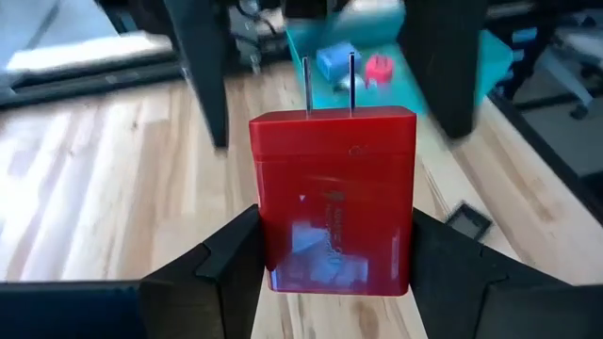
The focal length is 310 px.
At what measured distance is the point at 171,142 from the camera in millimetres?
412

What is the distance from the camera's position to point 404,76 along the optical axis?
18.16 inches

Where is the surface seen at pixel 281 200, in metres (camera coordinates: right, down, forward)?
(-0.006, 0.008, 0.088)

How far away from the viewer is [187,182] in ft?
1.206

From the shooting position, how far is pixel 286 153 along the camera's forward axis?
0.275ft

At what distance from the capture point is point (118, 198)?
1.184ft

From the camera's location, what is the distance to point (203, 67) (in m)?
0.090

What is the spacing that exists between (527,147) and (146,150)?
48.1cm

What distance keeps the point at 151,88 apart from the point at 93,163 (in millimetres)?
158

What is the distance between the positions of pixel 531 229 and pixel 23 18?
12.153 ft

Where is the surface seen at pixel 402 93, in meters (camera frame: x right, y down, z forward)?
(0.121, -0.096, 0.370)

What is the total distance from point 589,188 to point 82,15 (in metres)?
3.338

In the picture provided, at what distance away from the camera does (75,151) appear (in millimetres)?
414

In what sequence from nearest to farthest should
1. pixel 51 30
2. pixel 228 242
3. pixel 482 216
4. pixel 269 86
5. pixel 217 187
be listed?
pixel 228 242 → pixel 482 216 → pixel 217 187 → pixel 269 86 → pixel 51 30

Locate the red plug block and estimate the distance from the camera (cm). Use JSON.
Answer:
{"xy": [335, 200], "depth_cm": 8.6}

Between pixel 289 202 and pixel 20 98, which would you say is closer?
pixel 289 202

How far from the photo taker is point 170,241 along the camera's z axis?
0.321 meters

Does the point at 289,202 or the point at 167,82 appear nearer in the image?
the point at 289,202
